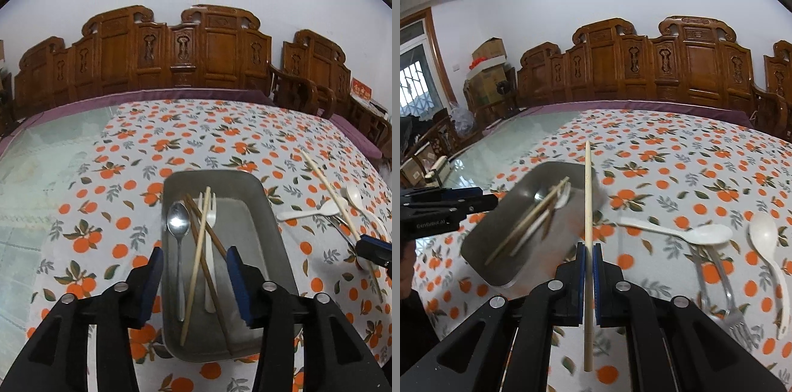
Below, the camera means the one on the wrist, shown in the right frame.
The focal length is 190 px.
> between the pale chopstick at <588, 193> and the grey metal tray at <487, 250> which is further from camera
The grey metal tray
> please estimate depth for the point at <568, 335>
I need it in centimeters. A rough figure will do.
15 cm
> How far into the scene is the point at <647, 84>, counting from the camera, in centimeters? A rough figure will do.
107 cm
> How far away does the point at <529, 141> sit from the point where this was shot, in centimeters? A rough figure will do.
57 cm
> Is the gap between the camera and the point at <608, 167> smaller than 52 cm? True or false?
True
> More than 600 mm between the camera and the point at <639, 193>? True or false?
False
